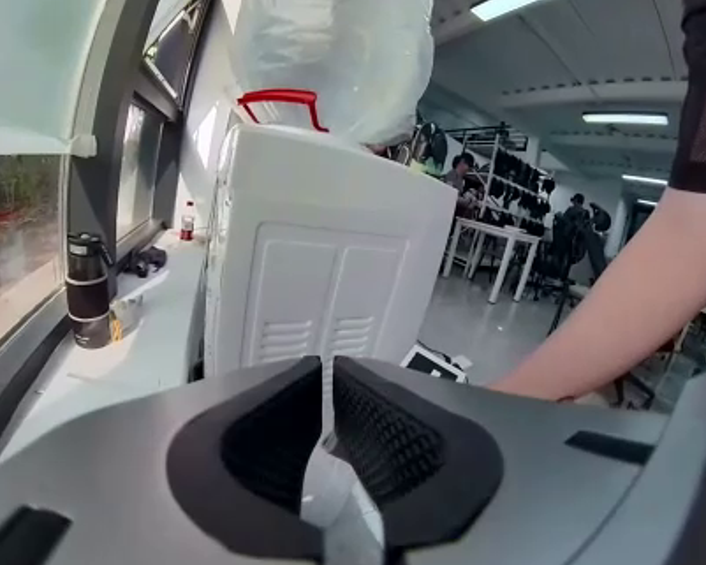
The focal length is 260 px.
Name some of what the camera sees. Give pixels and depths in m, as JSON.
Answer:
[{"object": "bottle", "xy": [338, 2], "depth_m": 0.180}, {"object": "dispenser", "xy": [321, 282], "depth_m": 0.267}]

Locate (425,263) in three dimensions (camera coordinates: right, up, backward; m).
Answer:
(0.092, 0.023, -0.336)

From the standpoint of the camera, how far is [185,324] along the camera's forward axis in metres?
0.64

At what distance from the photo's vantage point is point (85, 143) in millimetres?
386

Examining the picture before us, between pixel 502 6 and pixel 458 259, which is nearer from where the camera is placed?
pixel 502 6

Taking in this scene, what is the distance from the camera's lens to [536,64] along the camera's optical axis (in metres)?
2.25

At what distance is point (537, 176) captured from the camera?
145.48 inches

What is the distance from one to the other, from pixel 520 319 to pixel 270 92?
2.92 m

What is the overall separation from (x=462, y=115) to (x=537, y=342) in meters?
3.63

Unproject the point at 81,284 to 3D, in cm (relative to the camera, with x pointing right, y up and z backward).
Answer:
(-51.9, -3.2, -37.2)

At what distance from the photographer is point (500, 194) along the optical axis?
343.9cm

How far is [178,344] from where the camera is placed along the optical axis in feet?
1.87

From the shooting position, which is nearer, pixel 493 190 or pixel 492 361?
pixel 492 361

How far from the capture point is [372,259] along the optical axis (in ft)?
0.94

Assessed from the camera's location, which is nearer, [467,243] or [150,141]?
[150,141]

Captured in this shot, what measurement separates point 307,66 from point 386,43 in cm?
9.8

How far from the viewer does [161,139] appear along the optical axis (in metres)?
1.08

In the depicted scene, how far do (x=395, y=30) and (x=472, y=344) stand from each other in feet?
6.54
